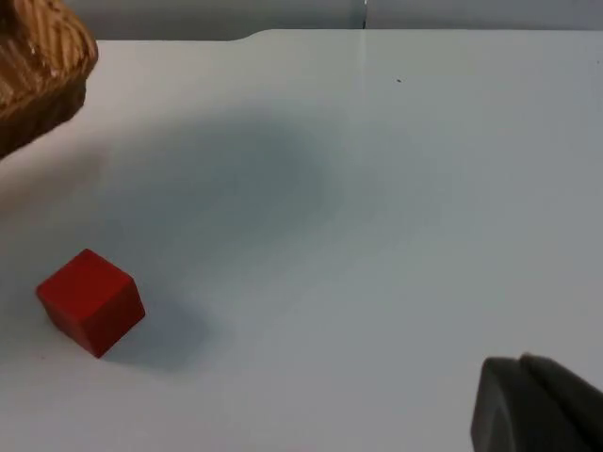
Say the depth of the cube. Answer in cm. Close to 40.4 cm.
The cube — how wide is it in reality, in cm? I'd say 6.7 cm.
